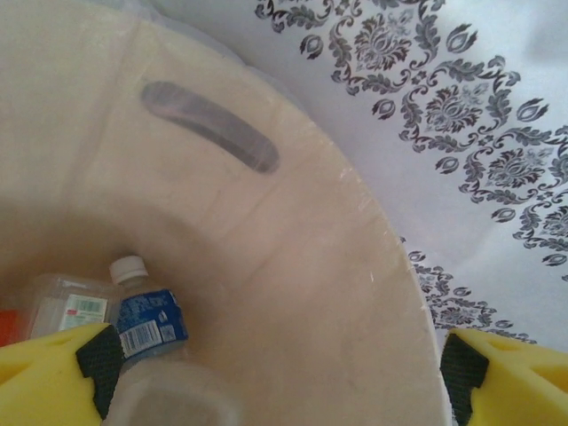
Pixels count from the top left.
With x growing to the right, is centre_x minus the white-capped bottle at (x=146, y=324)'s x less than zero?
(1) yes (2) no
2
Which vertical edge of the frame is the closest one to the white-capped bottle at (x=146, y=324), left or right?
(1) right (2) left
2
